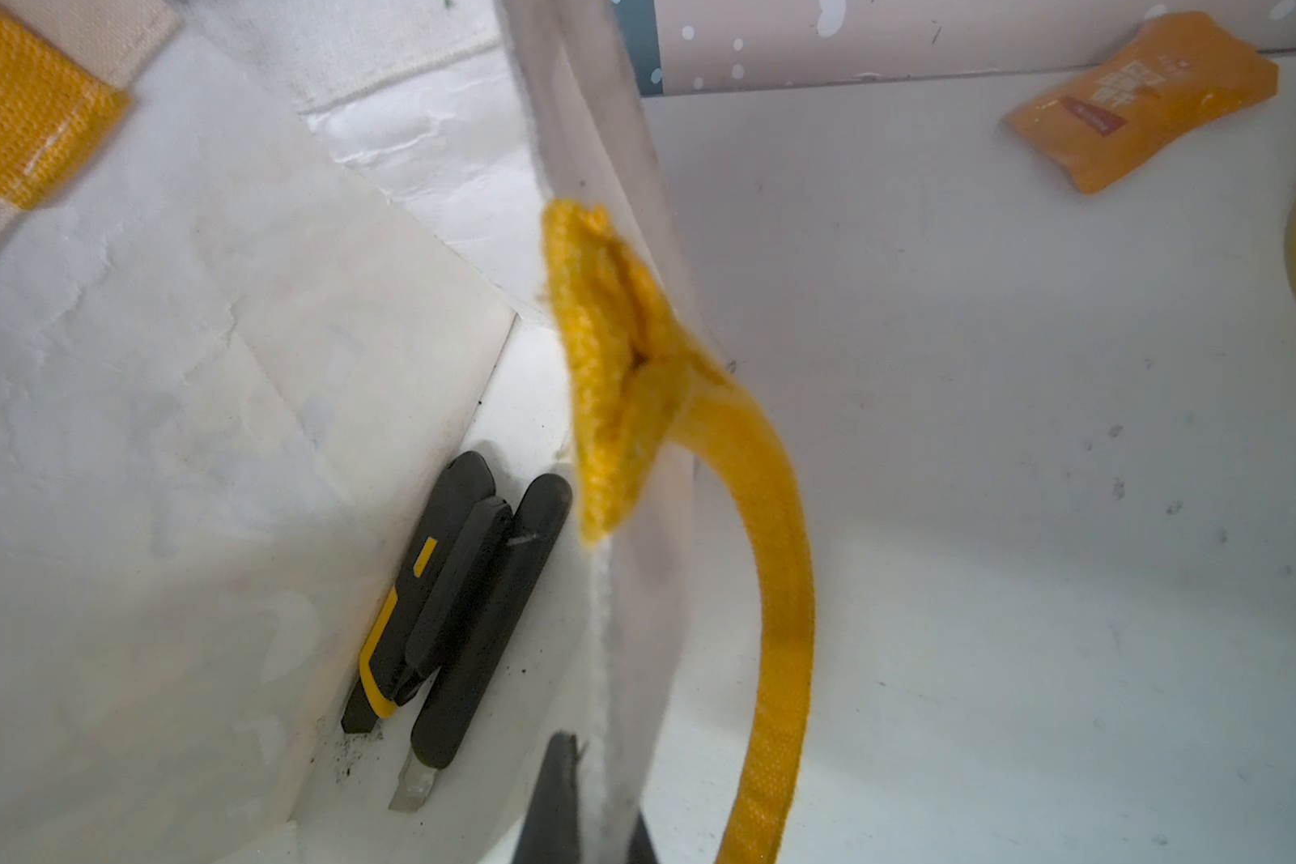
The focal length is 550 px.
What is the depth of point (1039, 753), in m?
0.210
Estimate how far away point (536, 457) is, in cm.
31.4
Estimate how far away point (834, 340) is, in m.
0.290
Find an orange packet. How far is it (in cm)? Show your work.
Location: (1143, 96)
Endpoints: (1118, 51), (1169, 144)
Apparent size = √((1169 − 1118)² + (144 − 51)²) = 106 px
Real size ≈ 5.5 cm
Depth = focal length × real size ÷ apparent size = 550 × 5.5 ÷ 106 = 28.5 cm
